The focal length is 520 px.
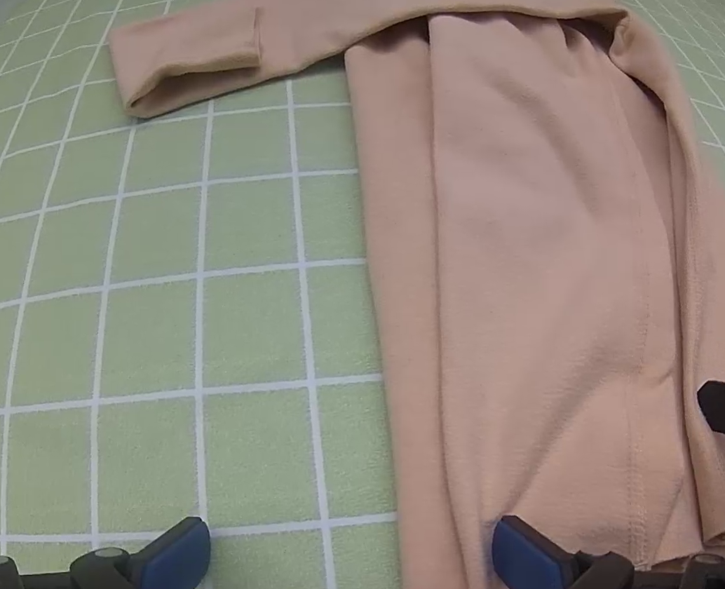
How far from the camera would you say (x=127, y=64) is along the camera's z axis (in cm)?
25.4

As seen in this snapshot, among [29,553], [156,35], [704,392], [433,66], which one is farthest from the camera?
[156,35]

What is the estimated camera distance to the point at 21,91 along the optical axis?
0.253m

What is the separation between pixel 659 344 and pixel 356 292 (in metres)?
0.114

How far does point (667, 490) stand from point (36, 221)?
274 millimetres

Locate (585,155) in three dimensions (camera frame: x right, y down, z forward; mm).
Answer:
(102, -69, 223)

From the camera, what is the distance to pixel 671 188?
0.229m

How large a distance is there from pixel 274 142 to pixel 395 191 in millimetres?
63

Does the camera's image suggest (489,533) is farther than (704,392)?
No

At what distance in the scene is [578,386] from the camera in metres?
0.162

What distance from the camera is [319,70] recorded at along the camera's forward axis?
26.1cm

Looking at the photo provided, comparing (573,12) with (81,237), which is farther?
(573,12)

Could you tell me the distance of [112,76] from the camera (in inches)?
10.10

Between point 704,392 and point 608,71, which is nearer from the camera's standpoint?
point 704,392

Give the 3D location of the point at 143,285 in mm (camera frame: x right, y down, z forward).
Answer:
(-83, -6, 188)

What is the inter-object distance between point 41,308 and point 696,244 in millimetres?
283

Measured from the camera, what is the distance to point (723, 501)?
14.7 cm

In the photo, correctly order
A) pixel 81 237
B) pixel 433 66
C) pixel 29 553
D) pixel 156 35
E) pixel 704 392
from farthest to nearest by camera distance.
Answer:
pixel 156 35
pixel 433 66
pixel 81 237
pixel 704 392
pixel 29 553

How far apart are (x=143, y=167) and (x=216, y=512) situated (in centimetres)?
15.5

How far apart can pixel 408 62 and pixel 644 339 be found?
174 millimetres

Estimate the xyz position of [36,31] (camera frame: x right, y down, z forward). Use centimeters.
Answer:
(-22.8, -20.7, 29.2)

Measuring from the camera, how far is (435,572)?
139mm

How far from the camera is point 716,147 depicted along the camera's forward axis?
274mm
